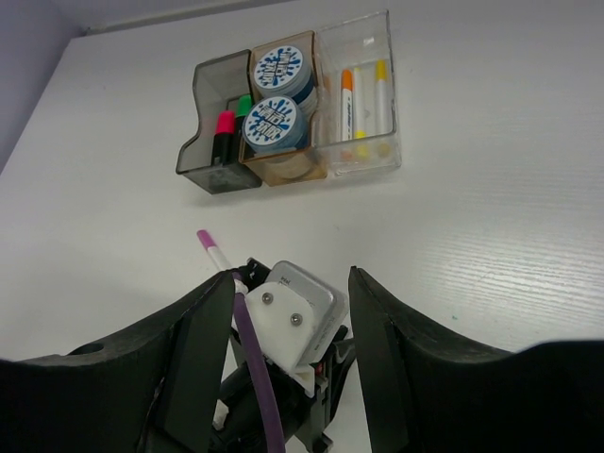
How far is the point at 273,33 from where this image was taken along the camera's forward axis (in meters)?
0.540

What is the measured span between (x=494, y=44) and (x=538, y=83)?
7.0 cm

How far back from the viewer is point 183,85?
574 millimetres

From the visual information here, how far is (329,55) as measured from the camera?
44.6 centimetres

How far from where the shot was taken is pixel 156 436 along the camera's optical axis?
7.1 cm

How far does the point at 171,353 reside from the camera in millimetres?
78

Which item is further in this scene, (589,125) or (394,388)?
(589,125)

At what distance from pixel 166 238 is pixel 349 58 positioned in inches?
12.51

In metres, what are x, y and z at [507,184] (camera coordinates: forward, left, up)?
(0.343, -0.188, 0.041)

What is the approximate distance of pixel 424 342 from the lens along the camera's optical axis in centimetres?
7.6

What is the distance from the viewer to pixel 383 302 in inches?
4.10

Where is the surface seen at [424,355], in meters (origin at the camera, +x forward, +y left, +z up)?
(0.064, -0.021, -0.022)

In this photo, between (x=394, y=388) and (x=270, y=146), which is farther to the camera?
(x=270, y=146)

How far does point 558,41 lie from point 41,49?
2.886 feet

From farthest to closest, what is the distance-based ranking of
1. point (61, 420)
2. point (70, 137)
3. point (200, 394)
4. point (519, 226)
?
point (70, 137) > point (519, 226) > point (200, 394) > point (61, 420)

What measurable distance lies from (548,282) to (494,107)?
18.2 cm

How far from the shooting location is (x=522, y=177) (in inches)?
13.36

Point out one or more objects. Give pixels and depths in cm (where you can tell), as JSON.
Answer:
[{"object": "green eraser", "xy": [244, 104]}, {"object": "smoky grey plastic bin", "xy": [201, 95], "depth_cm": 47.2}, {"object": "clear bin", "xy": [362, 155]}, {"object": "magenta-capped white pen", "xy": [211, 250], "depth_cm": 42.9}, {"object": "amber bin", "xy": [295, 170], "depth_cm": 40.2}, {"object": "pink highlighter", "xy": [225, 125], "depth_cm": 47.9}]
